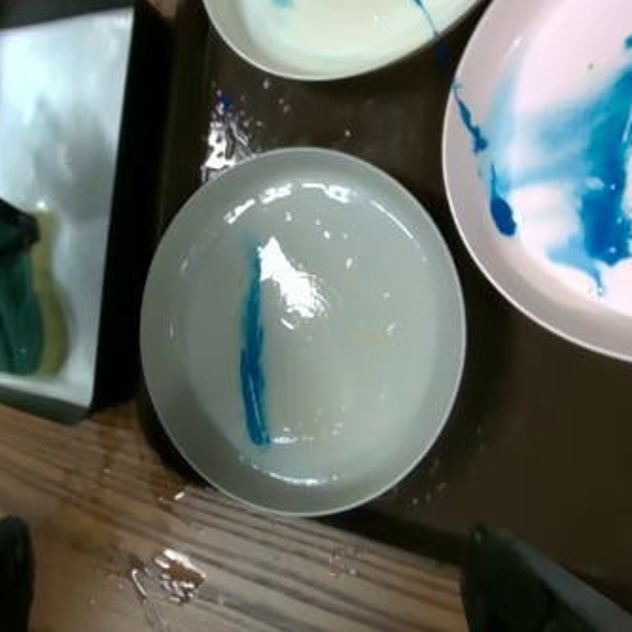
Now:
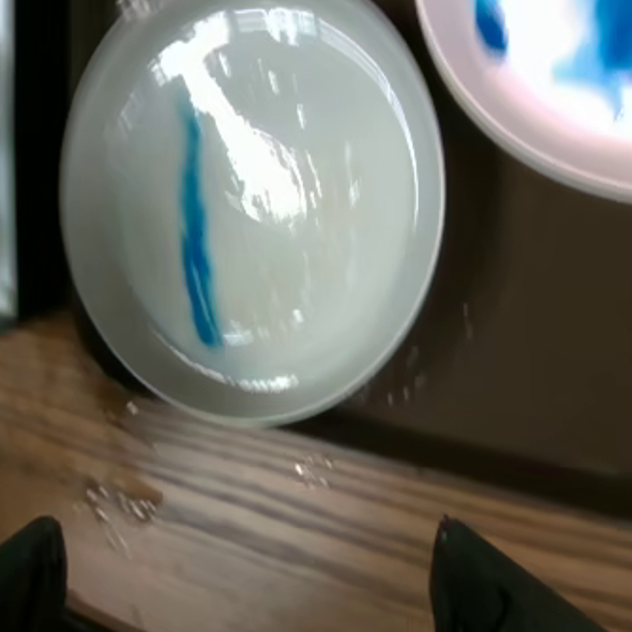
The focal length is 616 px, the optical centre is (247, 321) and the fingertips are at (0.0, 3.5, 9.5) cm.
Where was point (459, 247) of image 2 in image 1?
[476, 381]
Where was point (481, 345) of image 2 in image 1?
[492, 461]
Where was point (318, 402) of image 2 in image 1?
[351, 500]
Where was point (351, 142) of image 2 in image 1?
[389, 290]
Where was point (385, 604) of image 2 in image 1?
out of view
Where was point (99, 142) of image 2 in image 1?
[178, 271]
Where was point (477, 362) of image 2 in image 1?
[489, 475]
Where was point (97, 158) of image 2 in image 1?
[175, 282]
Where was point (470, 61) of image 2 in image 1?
[485, 238]
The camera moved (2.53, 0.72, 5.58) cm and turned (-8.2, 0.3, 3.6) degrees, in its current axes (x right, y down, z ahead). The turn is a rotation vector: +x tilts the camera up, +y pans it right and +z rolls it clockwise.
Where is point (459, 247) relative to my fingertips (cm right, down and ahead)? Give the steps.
Same point in image 1: (476, 381)
Lens distortion: small
With the camera's turn undone = (476, 381) rotated by (8.2, -0.3, -3.6) degrees = (472, 278)
Parallax in y = 278 - 247 = 31 px
Pixels from centre = 278 - 321 = -43 px
Depth = (focal length * move down - pixels from centre * move ahead) / parallax = (616 * 0.72 - (-43) * 5.58) / 31 = (443.52 - (-239.94)) / 31 = 683.46 / 31 = 22.0 cm
Right of the camera = (x - centre x) * depth / focal length = (459 - 247) * 22.0 / 616 = 7.6 cm
Down from the camera = (y - centre y) * depth / focal length = (247 - 321) * 22.0 / 616 = -2.6 cm
Offset = (right, down, depth) - fingertips = (7.6, -2.6, 22.0) - (0.0, 3.5, 9.5) = (7.6, -6.1, 12.5) cm
Would the fingertips close on that exact spot? no
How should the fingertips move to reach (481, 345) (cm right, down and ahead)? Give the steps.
Same point in image 1: (492, 461)
Lens distortion: small, but there's too little parallax to triangulate reliably
Estimated depth: about 22.8 cm
Right of the camera = (x - centre x) * depth / focal length = (481 - 247) * 22.8 / 616 = 8.7 cm
Down from the camera = (y - centre y) * depth / focal length = (345 - 321) * 22.8 / 616 = 0.9 cm
Offset = (right, down, depth) - fingertips = (8.7, 0.9, 22.8) - (0.0, 3.5, 9.5) = (8.7, -2.6, 13.3) cm
Would the fingertips close on that exact spot? no
